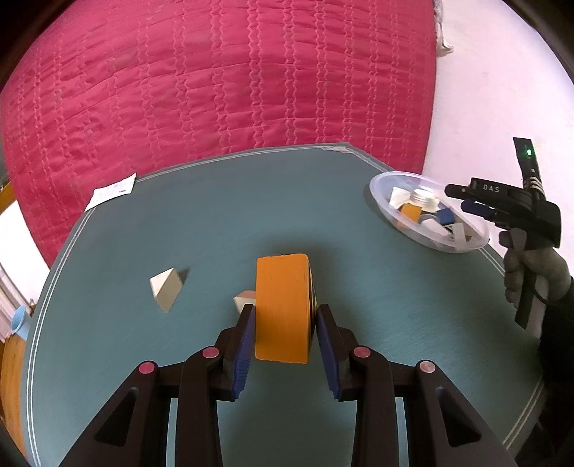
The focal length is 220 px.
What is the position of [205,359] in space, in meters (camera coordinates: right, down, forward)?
(-0.032, 0.041, 0.073)

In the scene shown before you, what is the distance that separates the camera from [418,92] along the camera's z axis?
59.8cm

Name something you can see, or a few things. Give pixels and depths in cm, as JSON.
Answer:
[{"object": "table", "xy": [222, 222], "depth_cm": 30.6}, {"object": "orange block", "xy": [281, 305], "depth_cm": 11.2}]

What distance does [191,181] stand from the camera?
0.421 metres

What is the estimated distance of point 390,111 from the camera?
63.2 cm

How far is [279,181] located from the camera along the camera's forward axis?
0.402 meters

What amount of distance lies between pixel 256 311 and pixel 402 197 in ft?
0.982

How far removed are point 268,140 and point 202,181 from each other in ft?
0.911

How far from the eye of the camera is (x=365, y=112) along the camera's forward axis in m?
0.614

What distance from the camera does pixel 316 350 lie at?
172 millimetres

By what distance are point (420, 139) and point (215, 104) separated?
825 millimetres

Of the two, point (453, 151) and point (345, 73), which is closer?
point (345, 73)

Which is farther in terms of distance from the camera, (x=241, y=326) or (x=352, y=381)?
(x=241, y=326)

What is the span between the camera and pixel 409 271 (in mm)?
237

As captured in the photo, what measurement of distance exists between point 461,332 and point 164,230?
409 millimetres

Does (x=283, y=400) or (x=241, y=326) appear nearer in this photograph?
(x=241, y=326)

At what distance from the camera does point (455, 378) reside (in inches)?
5.32

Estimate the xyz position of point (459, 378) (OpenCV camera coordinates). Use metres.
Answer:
(0.158, 0.117, 0.134)
